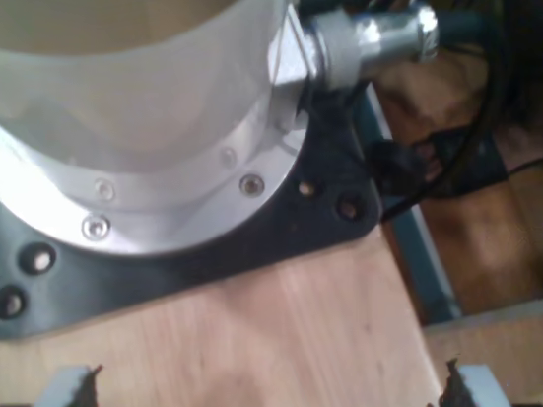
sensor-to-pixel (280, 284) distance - 21.8cm
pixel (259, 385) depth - 20.8cm
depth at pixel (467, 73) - 108.0cm
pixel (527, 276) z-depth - 96.8cm
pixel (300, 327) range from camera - 21.4cm
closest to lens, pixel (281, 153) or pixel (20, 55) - pixel (20, 55)
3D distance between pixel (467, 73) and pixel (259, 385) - 98.7cm
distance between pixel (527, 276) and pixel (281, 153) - 88.1cm
